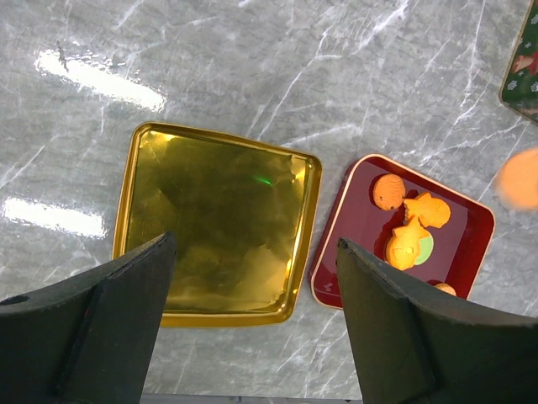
Question: Left or right of the gripper: the red tray at pixel (357, 220)?
Answer: right

Question: Let me know if the gold tray at pixel (236, 198) or the orange swirl cookie at pixel (402, 250) is nearer to the fingertips.
Answer: the gold tray

Question: Need depth of the red tray at pixel (357, 220) from the camera. In inches, please.
Answer: approximately 14.2in

